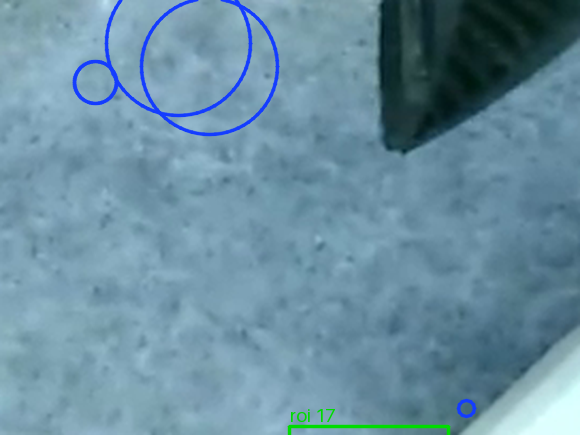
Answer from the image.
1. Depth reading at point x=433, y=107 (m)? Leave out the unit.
0.109
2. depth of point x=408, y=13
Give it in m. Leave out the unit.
0.109
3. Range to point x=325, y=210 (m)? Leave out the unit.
0.121
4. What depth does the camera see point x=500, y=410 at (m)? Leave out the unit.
0.105
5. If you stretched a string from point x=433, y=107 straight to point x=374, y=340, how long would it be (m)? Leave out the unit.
0.030
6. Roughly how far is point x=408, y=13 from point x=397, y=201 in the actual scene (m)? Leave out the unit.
0.024
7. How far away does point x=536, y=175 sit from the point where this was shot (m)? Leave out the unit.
0.122
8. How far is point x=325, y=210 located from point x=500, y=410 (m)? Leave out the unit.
0.033
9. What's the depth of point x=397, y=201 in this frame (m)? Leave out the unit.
0.121
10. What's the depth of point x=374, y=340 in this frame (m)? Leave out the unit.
0.119
